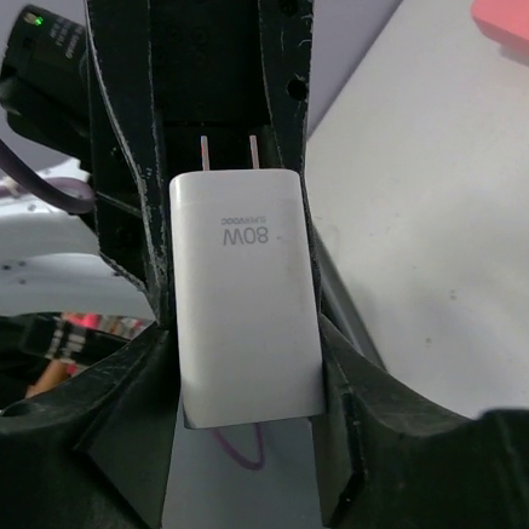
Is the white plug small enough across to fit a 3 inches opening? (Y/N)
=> Y
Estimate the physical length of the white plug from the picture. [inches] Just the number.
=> 2.2
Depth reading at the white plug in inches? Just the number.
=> 4.1
